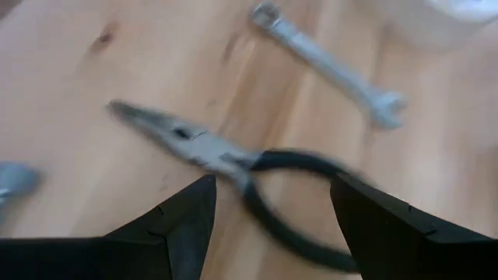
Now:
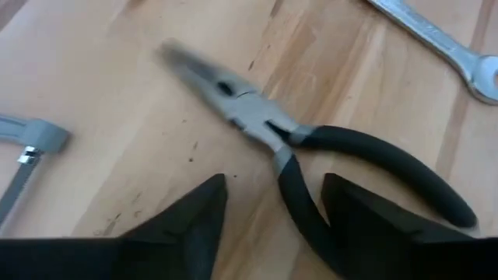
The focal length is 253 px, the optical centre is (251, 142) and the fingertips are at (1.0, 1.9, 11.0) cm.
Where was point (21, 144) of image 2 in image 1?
out of view
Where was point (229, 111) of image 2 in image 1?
[188, 152]
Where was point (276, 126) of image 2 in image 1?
[231, 157]
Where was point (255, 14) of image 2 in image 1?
[210, 62]
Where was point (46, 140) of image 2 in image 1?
[17, 181]
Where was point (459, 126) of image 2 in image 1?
[370, 145]
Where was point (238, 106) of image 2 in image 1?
[196, 147]
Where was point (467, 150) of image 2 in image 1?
[377, 162]
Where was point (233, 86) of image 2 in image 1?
[187, 131]
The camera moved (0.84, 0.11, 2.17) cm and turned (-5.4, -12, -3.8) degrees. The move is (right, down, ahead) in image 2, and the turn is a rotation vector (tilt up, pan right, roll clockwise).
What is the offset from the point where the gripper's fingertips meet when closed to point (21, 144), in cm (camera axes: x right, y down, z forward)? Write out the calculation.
Match in image 1: out of view, so can't triangulate
Depth ≈ 10.0 cm
Right of the camera = (x - centre x) · depth / focal length = (21 - 251) · 10.0 / 253 = -9.1 cm
Down from the camera = (y - centre y) · depth / focal length = (144 - 142) · 10.0 / 253 = 0.1 cm
Offset = (right, down, depth) - fingertips = (-9.1, 0.1, 10.0) - (1.0, 1.9, 11.0) = (-10.1, -1.8, -1.0) cm
Between the fingers? no
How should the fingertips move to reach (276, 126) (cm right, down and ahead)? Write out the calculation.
Match in image 1: (231, 157)
Lens distortion: small
Without the rotation = (231, 157) rotated by (5.4, 12, 3.8) degrees = (284, 133)
Shift in x = 284 - 276 = 8 px, too small to triangulate
Depth ≈ 10.2 cm
Right of the camera = (x - centre x) · depth / focal length = (276 - 251) · 10.2 / 253 = 1.0 cm
Down from the camera = (y - centre y) · depth / focal length = (126 - 142) · 10.2 / 253 = -0.6 cm
Offset = (right, down, depth) - fingertips = (1.0, -0.6, 10.2) - (1.0, 1.9, 11.0) = (0.0, -2.5, -0.8) cm
Between the fingers? no
